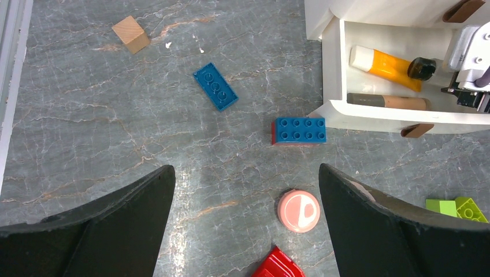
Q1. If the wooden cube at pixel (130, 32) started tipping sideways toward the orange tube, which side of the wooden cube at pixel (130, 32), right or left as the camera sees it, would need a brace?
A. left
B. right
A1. B

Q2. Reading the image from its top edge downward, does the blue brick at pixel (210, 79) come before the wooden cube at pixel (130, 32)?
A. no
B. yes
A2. A

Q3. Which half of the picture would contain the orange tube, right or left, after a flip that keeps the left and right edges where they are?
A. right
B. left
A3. A

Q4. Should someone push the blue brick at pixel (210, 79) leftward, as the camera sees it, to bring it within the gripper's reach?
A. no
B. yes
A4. A

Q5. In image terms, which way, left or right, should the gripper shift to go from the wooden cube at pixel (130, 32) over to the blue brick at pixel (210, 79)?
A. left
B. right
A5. B

